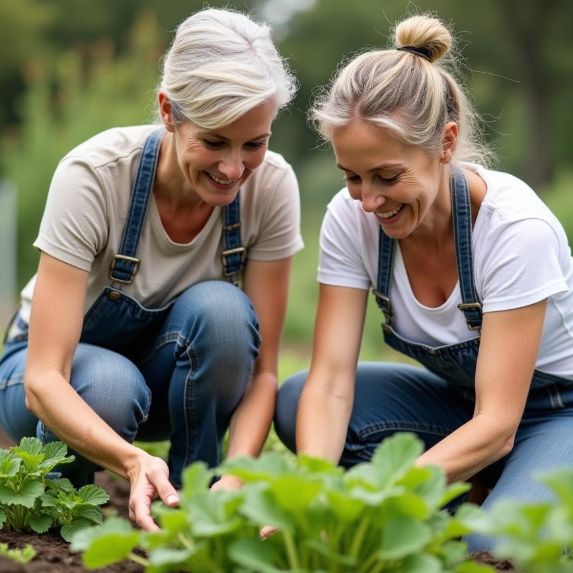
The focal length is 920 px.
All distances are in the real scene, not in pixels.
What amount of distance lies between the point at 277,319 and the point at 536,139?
2005 cm

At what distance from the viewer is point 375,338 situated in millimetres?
7989

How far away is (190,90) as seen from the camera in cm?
225

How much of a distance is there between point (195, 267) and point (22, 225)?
24.9 ft

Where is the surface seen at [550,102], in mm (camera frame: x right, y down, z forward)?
(7085, -4924, 24646)

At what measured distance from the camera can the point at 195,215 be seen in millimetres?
2566

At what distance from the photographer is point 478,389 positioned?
216 centimetres

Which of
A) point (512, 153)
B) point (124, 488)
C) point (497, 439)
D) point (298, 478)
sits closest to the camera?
point (298, 478)

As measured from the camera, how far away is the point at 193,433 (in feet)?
8.64

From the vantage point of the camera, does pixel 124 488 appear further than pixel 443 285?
Yes

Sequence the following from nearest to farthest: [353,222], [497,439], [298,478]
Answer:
[298,478] < [497,439] < [353,222]

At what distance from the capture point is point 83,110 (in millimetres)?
9467

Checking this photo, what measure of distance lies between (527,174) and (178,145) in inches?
810

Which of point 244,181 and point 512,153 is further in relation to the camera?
point 512,153

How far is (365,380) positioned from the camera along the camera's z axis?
2739 millimetres

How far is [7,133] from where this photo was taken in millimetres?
23857

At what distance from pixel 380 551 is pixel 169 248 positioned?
1.28m

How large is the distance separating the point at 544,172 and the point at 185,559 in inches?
818

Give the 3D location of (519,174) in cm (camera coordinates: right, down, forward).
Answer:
(601, -290, 2373)

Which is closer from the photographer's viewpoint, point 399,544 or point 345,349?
point 399,544

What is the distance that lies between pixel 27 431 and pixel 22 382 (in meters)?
0.18

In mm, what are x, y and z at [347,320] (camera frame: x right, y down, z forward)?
(164, 91, 2490)

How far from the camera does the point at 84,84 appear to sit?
12.9 metres
